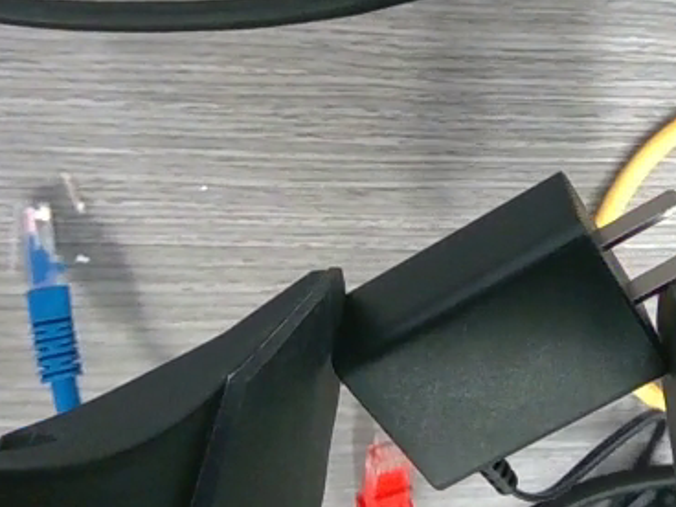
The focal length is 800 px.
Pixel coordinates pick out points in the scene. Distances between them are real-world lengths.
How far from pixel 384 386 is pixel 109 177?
0.417 ft

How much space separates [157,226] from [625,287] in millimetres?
134

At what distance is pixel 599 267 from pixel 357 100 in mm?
101

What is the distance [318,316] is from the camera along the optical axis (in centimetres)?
11.5

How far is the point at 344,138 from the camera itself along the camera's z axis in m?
0.207

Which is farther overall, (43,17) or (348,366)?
(43,17)

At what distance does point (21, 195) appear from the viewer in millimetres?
221

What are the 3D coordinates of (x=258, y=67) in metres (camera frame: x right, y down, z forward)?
(-0.019, -0.047, 0.204)

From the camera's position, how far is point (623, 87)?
0.195 m

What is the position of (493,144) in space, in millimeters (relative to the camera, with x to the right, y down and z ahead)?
(41, -28, 204)

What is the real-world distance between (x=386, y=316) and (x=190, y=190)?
0.110 meters

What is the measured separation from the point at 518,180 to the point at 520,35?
0.125 ft

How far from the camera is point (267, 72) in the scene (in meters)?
0.204

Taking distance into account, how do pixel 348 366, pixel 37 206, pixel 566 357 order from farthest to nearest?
1. pixel 37 206
2. pixel 566 357
3. pixel 348 366

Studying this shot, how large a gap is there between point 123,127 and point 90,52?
0.064 feet

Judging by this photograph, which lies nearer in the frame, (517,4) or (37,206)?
(517,4)

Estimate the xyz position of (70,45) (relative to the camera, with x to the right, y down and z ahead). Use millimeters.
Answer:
(-63, -51, 207)

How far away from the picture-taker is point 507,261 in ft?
0.398

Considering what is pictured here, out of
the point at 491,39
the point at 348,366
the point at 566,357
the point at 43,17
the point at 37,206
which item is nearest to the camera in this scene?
the point at 348,366

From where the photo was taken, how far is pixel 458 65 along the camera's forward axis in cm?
19.8

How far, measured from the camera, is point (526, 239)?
123 millimetres

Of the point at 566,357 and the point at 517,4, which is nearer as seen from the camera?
the point at 566,357

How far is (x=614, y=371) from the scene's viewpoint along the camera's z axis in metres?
0.100
